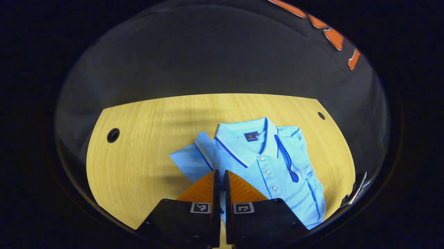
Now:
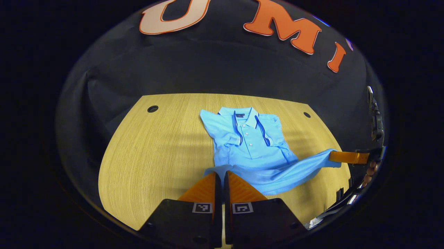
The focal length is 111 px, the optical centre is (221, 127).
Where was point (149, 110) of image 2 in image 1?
[109, 138]
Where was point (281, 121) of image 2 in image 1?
[304, 135]
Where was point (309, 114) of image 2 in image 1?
[323, 115]
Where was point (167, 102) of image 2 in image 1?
[130, 121]
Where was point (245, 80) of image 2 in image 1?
[254, 71]
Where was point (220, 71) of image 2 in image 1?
[212, 56]
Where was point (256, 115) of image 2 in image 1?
[275, 133]
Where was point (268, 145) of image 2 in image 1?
[296, 181]
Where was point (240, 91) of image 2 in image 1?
[244, 89]
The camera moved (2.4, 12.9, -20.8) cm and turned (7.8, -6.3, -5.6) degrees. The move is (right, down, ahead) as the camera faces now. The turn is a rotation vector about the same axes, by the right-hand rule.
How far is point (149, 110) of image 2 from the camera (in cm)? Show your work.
In image 1: (109, 138)
Lens distortion: too large to triangulate
Depth by eye ≈ 44.8 cm
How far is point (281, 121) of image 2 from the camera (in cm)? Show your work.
In image 1: (304, 135)
Lens distortion: too large to triangulate
Depth by eye ≈ 48.2 cm
